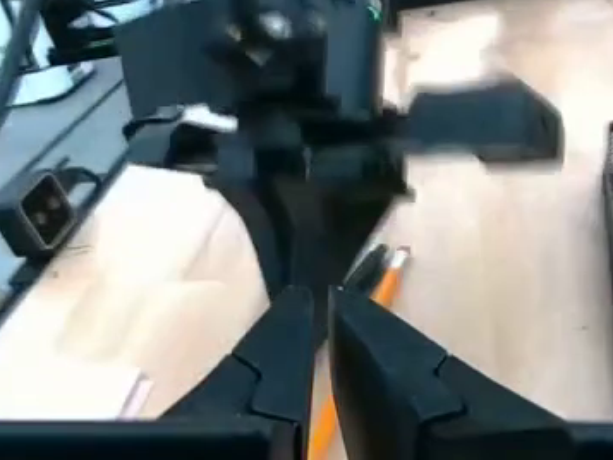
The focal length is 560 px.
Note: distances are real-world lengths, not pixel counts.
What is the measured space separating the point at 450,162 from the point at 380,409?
324 mm

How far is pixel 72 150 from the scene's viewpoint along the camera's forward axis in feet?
8.233

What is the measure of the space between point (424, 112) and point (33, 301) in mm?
281

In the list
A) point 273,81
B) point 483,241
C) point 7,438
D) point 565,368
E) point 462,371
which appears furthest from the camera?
point 483,241

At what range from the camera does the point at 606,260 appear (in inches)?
11.13

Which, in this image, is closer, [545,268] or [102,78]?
[545,268]

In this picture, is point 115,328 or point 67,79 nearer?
point 115,328

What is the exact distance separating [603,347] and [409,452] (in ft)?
0.705

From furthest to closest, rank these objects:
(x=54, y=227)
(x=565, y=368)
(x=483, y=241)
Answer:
(x=54, y=227) → (x=483, y=241) → (x=565, y=368)

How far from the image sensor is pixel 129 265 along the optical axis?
34.9cm

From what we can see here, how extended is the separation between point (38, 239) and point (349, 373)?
1.073ft

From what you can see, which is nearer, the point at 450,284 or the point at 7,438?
the point at 7,438

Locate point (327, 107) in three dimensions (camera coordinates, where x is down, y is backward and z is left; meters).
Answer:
(-0.043, -0.195, -0.007)

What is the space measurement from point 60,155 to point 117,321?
244.1 centimetres

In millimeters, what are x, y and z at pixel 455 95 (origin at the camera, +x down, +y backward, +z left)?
(-39, -163, -43)

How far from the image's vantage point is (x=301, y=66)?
0.188 metres

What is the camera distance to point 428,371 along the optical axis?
70 mm

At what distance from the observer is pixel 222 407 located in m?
0.061

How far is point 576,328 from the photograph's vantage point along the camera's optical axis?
25.3 cm

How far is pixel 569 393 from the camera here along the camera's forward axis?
229 mm

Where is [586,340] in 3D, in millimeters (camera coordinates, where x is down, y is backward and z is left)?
(47, -247, -119)

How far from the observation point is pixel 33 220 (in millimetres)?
351

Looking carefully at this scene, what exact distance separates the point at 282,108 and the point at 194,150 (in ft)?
0.192
